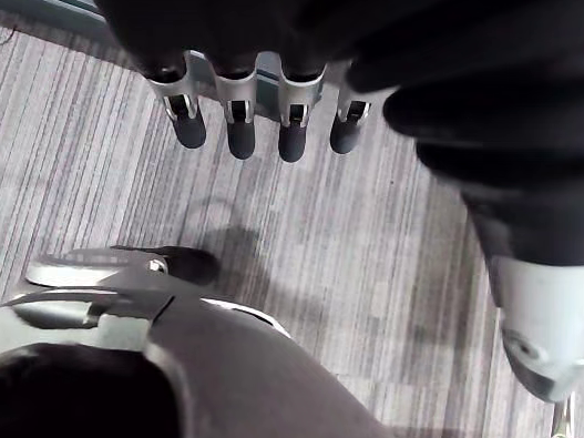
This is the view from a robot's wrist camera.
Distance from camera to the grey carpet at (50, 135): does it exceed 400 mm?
yes
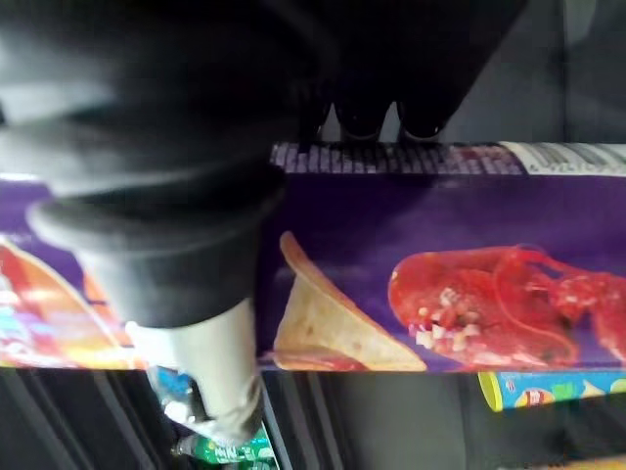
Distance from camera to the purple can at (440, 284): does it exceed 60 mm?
yes
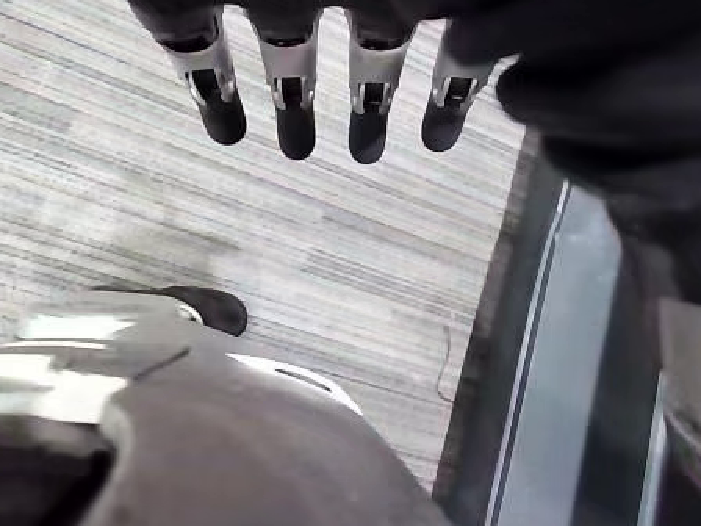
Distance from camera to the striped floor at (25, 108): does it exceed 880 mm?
no
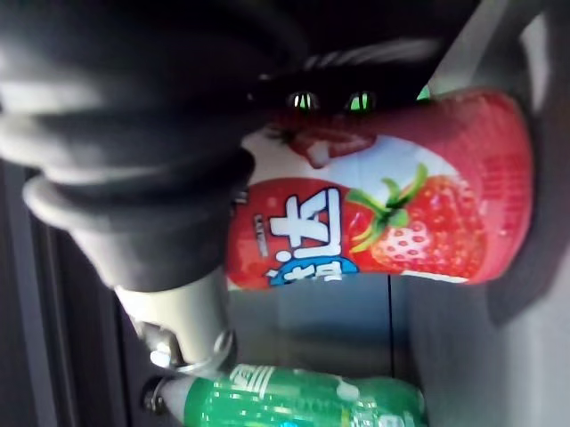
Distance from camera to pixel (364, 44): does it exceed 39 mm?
yes
